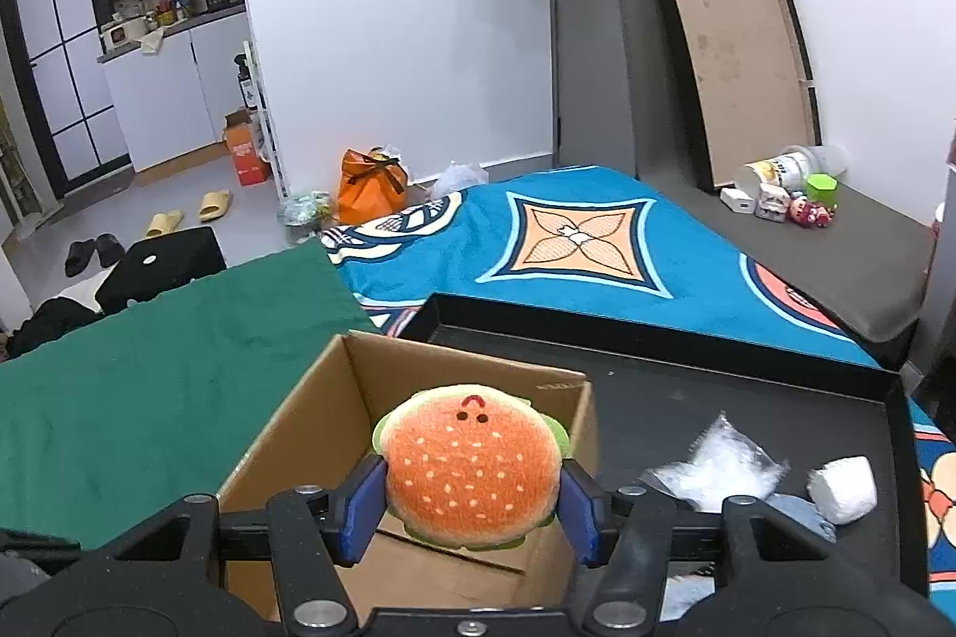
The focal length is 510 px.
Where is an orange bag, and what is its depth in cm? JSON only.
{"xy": [372, 184], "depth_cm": 127.0}
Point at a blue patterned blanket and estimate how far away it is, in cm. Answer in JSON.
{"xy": [594, 249], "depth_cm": 50.3}
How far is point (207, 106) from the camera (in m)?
2.025
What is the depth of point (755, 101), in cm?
66.1
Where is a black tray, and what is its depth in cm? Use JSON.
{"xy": [731, 400], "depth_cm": 33.8}
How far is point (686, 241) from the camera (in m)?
0.494
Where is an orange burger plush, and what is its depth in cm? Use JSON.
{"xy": [471, 465], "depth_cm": 11.7}
